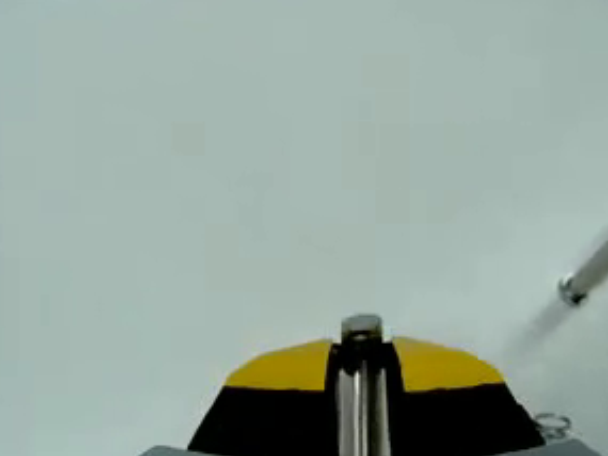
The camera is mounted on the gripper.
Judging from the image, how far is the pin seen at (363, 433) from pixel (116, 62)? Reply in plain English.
Somewhere around 24.3 centimetres.
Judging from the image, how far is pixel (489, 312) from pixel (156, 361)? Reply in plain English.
Somewhere around 13.2 centimetres.
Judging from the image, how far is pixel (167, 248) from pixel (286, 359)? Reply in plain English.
Somewhere around 9.9 centimetres.
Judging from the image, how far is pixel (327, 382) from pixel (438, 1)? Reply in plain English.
Somewhere around 33.5 centimetres.
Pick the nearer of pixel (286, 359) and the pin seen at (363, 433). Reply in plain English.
It's pixel (286, 359).
